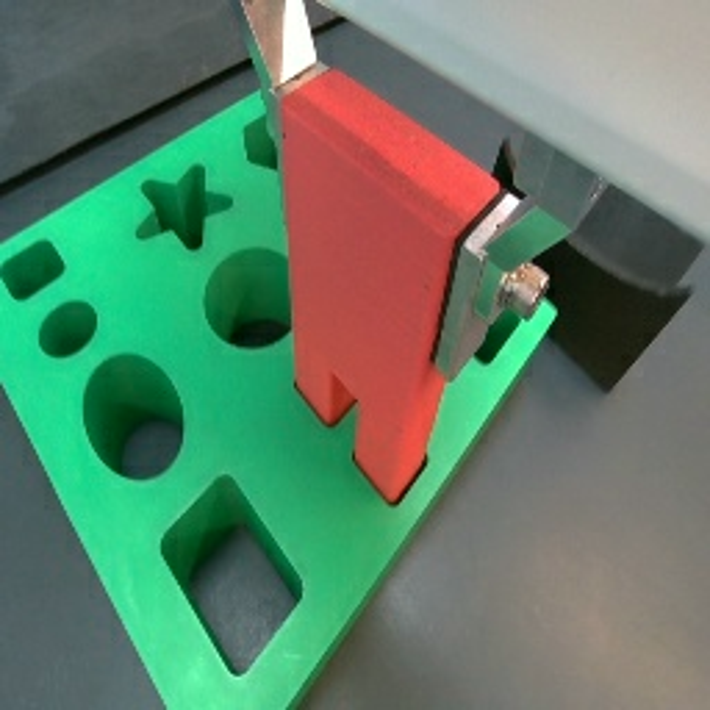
The camera is separated from the spot at (26, 153) by 31.3 cm.
The real-world distance between the spot at (278, 664) and the spot at (212, 514) is approximately 6.2 cm.
Seen from the camera, of the spot at (212, 514) and the spot at (176, 192) the further one is the spot at (176, 192).
